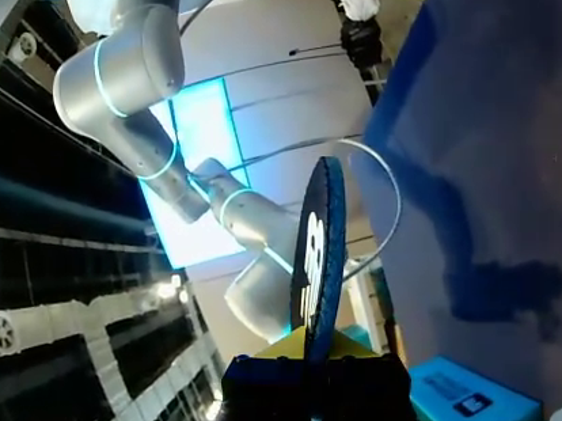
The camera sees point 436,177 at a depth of 45.9 centimeters.
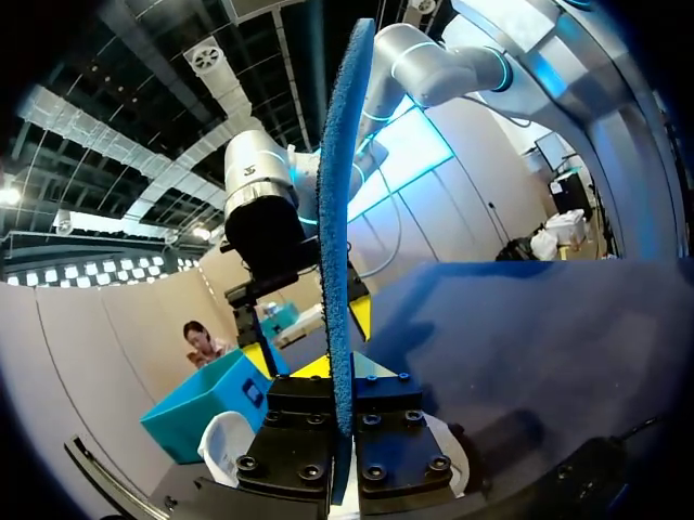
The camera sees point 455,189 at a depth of 206.7 centimeters.
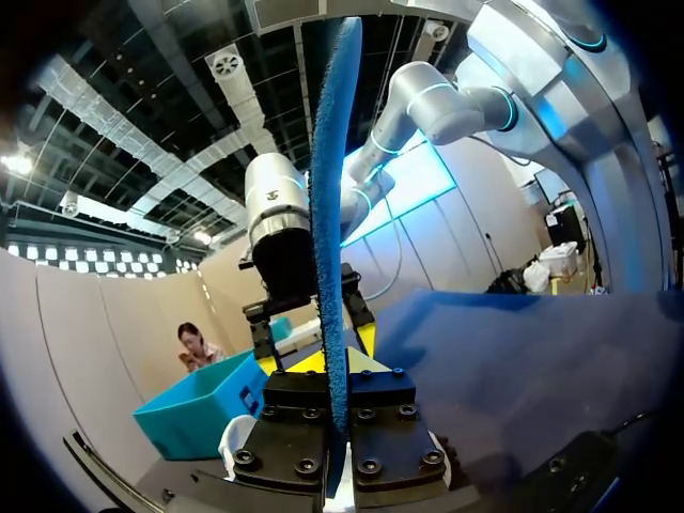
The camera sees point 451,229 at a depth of 213.7 centimeters.
